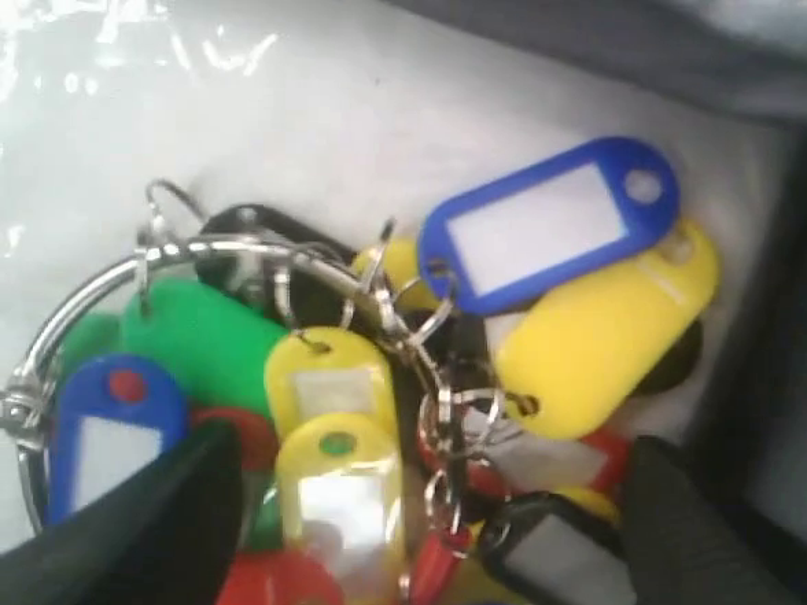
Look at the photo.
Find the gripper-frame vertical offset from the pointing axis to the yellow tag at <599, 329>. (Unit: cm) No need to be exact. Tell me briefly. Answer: It's 3 cm up.
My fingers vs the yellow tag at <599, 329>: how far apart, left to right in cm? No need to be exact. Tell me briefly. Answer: I'd say 3 cm to the right.
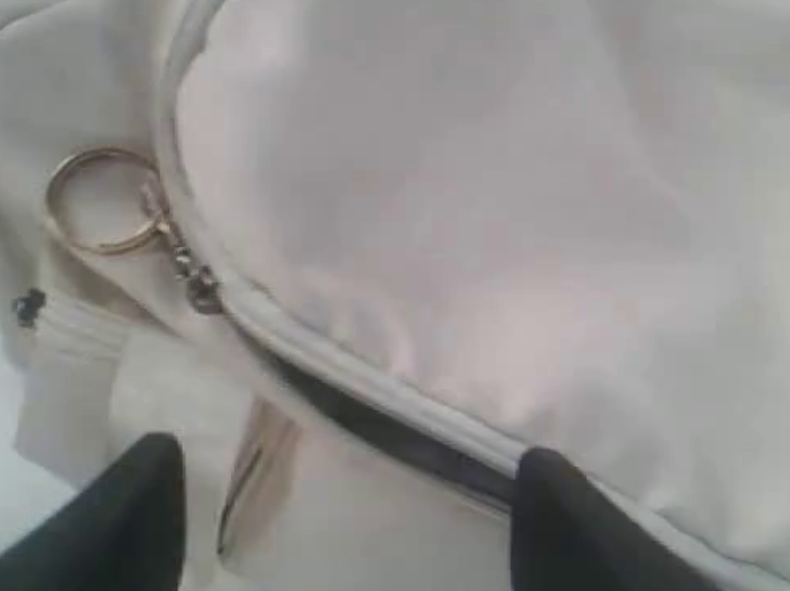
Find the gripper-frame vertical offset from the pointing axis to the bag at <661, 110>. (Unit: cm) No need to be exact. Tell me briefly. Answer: It's 3 cm up.
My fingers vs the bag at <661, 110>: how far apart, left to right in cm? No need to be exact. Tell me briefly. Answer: I'd say 11 cm to the right.
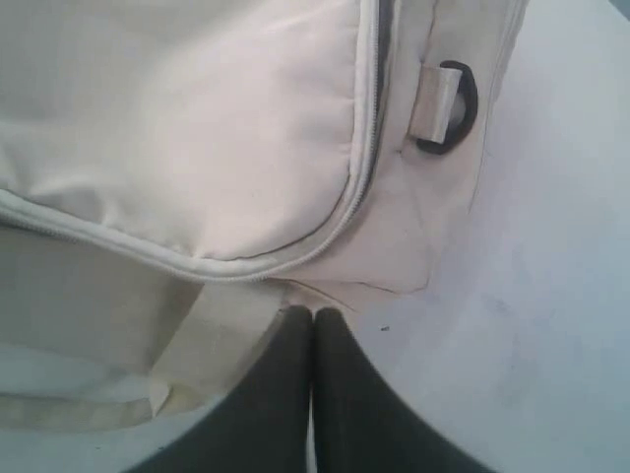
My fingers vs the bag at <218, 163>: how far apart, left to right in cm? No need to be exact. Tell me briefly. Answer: I'd say 4 cm to the left.
